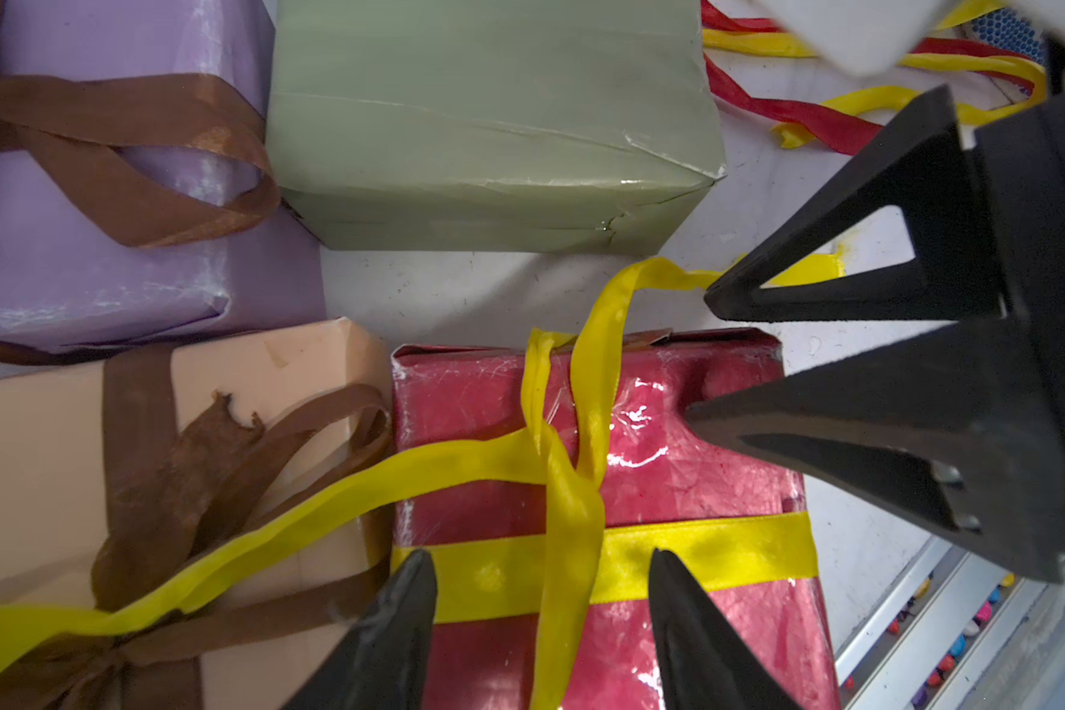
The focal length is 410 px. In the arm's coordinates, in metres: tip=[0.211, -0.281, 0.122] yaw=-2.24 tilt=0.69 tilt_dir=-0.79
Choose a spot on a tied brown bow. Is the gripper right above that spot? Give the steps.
Tied brown bow: pixel (187, 464)
Going straight down, the gripper lands at: (544, 552)
Error right in the image ≈ -0.106 m
Error up in the image ≈ 0.022 m
Image right, in the arm's axes = (cos(yaw), sin(yaw)) = (cos(-2.24), sin(-2.24)) = (-0.620, -0.784)
Image up, in the arm's axes = (-sin(yaw), cos(yaw)) = (0.784, -0.620)
Move = error right × image right + error up × image up = -0.106 × (-0.620, -0.784) + 0.022 × (0.784, -0.620) = (0.083, 0.069) m
Goal = tip + move = (0.211, -0.281) + (0.083, 0.069) = (0.294, -0.212) m
Distance to move = √(0.083² + 0.069²) = 0.108 m
Lined up (within 0.02 m)? 0.108 ≥ 0.02, so no
